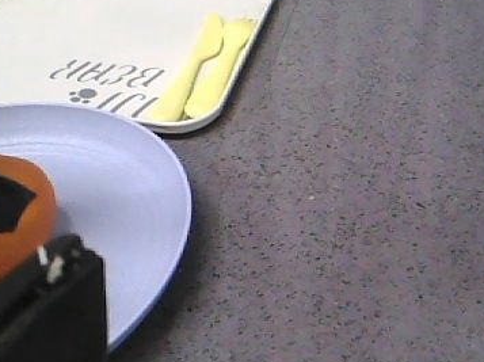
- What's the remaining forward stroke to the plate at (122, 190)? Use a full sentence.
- The gripper's remaining advance to be level with the plate at (122, 190) is 26.4cm.
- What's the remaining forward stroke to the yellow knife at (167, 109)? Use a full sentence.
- The gripper's remaining advance to be level with the yellow knife at (167, 109) is 34.6cm.
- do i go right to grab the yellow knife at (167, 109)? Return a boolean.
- False
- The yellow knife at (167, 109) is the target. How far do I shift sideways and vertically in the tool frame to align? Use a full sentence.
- In the gripper frame, pointing the fingers straight at the yellow knife at (167, 109) calls for a shift of 10.1cm to the left and 10.7cm down.
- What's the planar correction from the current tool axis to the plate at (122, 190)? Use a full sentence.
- The in-plane displacement from the gripper axis to the plate at (122, 190) amounts to 11.4cm to the left and 12.8cm down.
